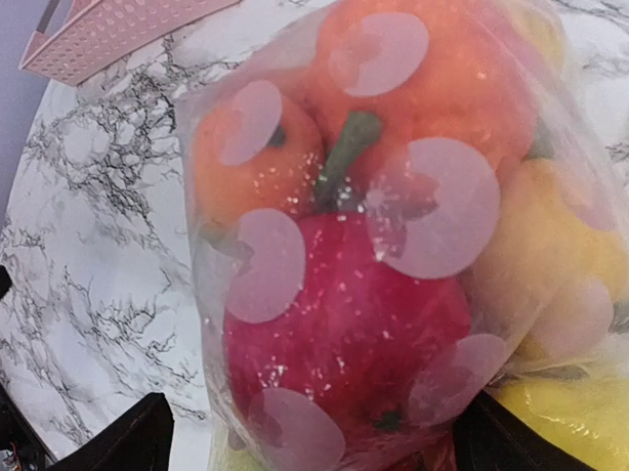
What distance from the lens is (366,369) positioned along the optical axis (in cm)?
7.3

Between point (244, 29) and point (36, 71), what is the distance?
27.9cm

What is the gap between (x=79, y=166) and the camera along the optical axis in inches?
12.21

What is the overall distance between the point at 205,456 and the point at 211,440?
0.050ft

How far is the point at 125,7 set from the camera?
0.785ft

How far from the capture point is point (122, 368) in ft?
0.79

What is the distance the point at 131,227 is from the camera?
0.850 feet

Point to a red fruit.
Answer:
[344,330]

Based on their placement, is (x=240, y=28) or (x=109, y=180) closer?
(x=240, y=28)

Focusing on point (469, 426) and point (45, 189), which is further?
point (45, 189)

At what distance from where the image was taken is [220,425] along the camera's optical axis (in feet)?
0.66

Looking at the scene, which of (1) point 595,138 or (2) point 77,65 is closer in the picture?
(1) point 595,138

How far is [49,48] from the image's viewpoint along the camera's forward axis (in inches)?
10.32

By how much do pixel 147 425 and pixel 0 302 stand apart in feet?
1.65

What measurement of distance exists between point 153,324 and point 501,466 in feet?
0.77

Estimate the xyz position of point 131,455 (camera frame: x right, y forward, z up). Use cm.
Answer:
(-4.4, 6.7, -5.4)

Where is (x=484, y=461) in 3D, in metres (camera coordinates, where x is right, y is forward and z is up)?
(0.047, 0.075, -0.061)

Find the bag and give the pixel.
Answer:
(375,248)

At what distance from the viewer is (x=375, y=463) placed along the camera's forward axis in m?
0.08
